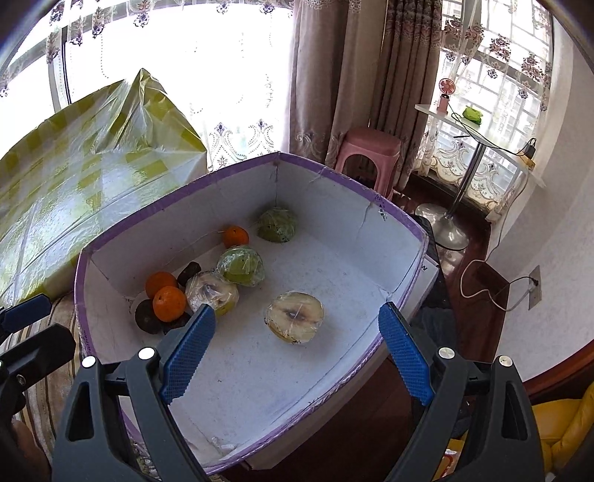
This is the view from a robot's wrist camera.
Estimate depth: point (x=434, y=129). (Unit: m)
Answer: 1.195
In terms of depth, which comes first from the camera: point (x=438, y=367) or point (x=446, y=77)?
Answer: point (x=438, y=367)
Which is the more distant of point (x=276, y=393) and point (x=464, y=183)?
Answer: point (x=464, y=183)
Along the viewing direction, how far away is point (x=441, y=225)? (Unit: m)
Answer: 1.268
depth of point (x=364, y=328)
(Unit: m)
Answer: 0.258
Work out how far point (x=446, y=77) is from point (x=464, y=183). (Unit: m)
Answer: 0.713
